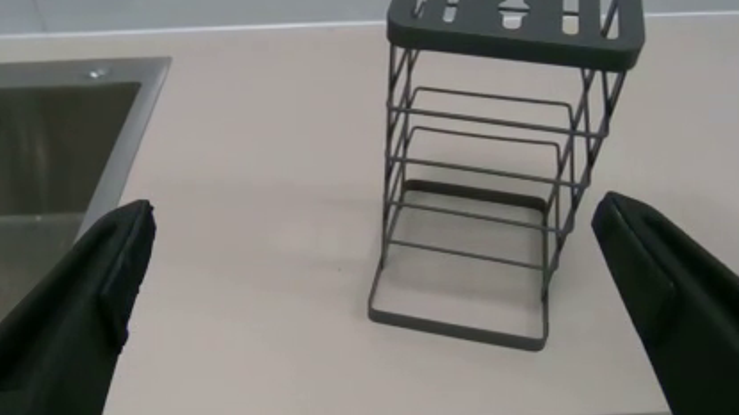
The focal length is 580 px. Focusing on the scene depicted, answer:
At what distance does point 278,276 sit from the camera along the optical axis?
0.399 metres

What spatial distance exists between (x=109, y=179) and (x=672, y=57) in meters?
0.628

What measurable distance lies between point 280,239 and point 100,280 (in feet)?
1.095

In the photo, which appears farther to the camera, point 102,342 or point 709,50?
point 709,50

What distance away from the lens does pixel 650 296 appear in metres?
0.108

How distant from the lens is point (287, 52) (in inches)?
27.06

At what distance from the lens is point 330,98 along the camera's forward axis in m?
0.600

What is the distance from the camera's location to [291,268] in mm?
407

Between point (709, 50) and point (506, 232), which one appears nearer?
point (506, 232)

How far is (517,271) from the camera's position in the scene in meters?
0.410

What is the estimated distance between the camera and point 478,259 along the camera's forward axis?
419 mm

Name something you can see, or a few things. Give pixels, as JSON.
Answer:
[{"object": "rack", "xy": [508, 120]}]

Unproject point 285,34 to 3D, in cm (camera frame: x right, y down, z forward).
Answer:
(-10.6, -21.0, 73.1)

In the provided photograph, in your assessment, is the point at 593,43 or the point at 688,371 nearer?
the point at 688,371

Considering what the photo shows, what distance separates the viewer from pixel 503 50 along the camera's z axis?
0.865 feet

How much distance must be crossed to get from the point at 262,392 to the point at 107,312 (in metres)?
0.248

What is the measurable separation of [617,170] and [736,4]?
48.7 centimetres

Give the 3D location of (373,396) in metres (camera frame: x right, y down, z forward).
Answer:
(0.001, 0.109, 0.329)
